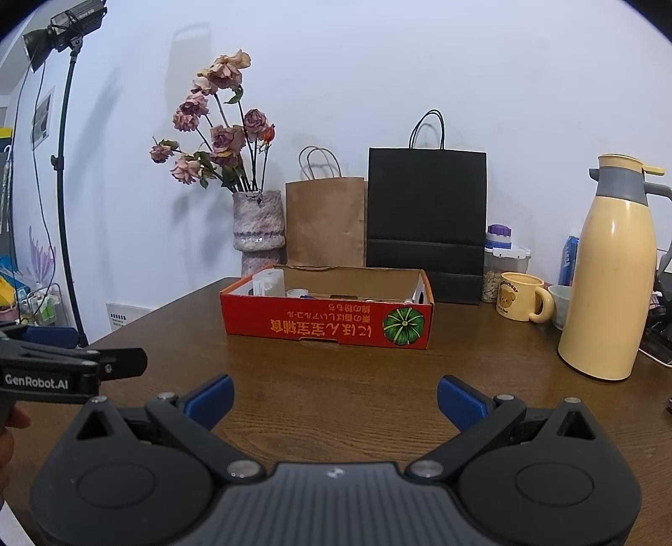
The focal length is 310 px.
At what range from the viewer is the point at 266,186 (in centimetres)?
79.9

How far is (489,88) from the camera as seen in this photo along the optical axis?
0.56 metres

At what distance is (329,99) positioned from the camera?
0.68m

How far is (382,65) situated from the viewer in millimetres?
611

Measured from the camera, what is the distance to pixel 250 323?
18.89 inches

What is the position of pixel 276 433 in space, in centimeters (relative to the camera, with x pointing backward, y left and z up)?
(-27.8, 5.8, -12.5)

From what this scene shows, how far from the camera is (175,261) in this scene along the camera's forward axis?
96.3 cm

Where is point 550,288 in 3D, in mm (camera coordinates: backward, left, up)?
(-520, -427, 30)

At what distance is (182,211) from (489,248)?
0.90 m

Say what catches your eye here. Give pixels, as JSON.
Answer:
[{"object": "light stand", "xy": [59, 168]}]

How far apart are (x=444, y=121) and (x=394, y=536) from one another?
2.604 feet

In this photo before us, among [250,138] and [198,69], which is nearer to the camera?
[250,138]

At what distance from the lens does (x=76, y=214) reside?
1.06m

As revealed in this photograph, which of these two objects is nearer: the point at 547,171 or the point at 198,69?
the point at 547,171

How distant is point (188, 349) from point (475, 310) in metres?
0.54

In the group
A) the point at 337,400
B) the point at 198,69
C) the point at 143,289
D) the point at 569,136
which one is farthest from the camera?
the point at 143,289

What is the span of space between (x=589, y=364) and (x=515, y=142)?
550 mm

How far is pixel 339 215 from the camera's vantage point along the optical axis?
70.6 centimetres
